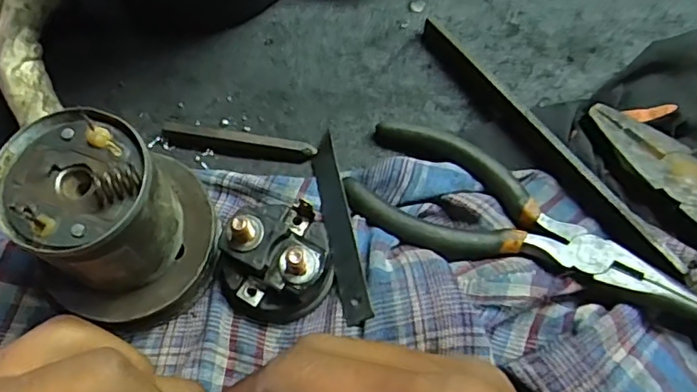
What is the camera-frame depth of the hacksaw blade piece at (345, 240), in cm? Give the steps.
Edge pixels: (320, 141), (361, 325)
Actual span across the line of sight ≈ 8.0 cm
Apparent span = sqrt((361 - 320)^2 + (325 - 141)^2) = 189 px
Focal length ≈ 550 px
Depth = focal length * actual span / apparent span = 550 * 8.0 / 189 = 23.3 cm
